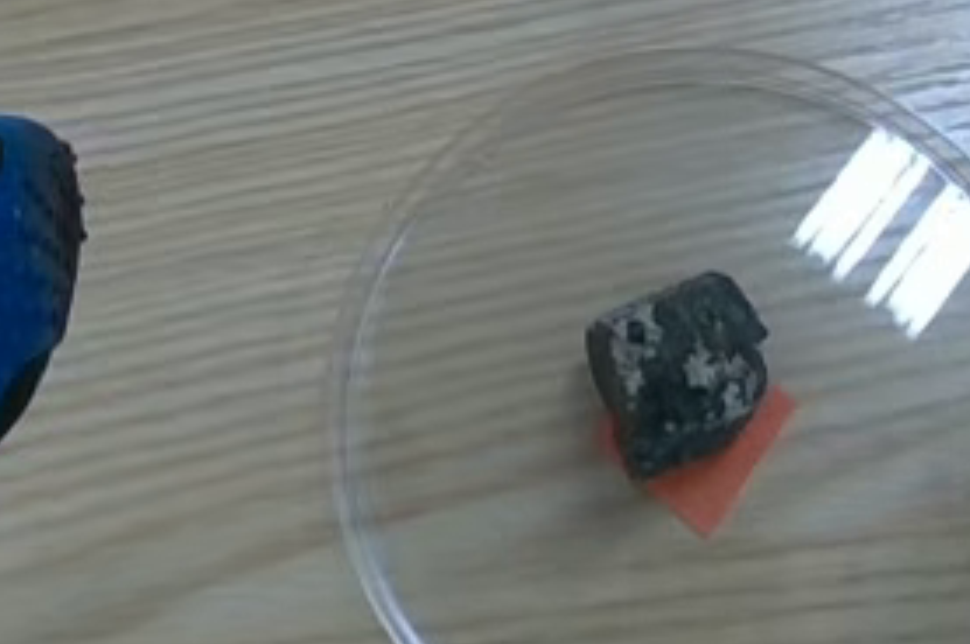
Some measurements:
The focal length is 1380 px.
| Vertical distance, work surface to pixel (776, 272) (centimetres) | 0 |
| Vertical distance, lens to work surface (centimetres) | 18 |
